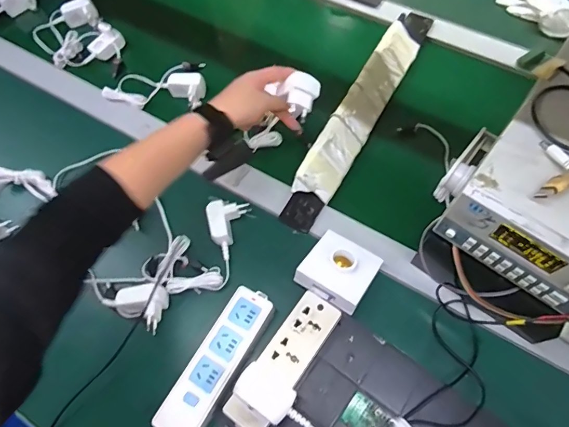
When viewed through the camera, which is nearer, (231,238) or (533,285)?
(533,285)

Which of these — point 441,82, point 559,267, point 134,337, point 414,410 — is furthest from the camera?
point 441,82

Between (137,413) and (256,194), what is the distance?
1.098 ft

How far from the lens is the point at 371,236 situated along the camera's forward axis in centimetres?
59.8

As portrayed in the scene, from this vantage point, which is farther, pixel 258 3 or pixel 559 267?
pixel 258 3

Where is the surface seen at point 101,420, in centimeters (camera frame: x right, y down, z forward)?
(-22.4, 25.3, 48.5)

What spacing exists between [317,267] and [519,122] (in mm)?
277

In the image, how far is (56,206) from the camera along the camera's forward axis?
0.401m

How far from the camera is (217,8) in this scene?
44.80 inches

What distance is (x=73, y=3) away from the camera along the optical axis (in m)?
0.777

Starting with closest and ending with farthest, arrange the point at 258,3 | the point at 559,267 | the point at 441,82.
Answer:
the point at 559,267
the point at 441,82
the point at 258,3

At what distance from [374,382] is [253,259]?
0.743 feet

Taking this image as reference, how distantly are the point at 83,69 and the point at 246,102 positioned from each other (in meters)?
0.431

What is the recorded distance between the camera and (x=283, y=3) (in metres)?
1.185

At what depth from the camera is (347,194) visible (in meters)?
0.624

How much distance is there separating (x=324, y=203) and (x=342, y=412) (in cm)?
28.3

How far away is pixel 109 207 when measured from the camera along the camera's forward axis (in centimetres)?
43.0

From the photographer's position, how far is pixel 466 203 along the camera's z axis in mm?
381

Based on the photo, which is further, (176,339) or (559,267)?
(176,339)

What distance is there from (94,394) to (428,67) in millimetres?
736

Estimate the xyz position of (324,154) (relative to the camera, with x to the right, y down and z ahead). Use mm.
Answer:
(59, -88, 603)

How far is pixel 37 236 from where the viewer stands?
1.276ft

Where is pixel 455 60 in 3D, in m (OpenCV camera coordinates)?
(0.306, -0.274, 0.726)
